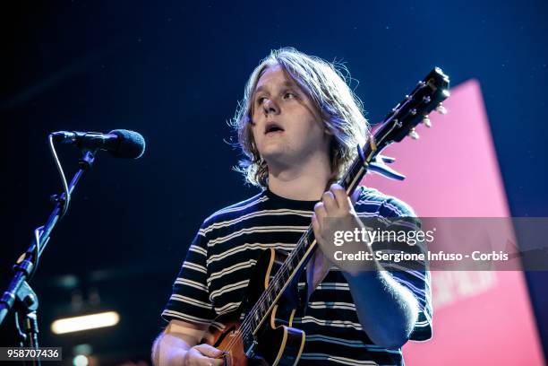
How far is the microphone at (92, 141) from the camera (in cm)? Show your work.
Edge pixels: (51, 137), (146, 144)
Physical span across the view ≈ 16.1 cm
Apparent span = √((146 − 51)² + (144 − 137)²) = 95 px
Focal length ≈ 1160 px
Depth = focal length × physical span ÷ apparent span = 1160 × 16.1 ÷ 95 = 196.6 cm
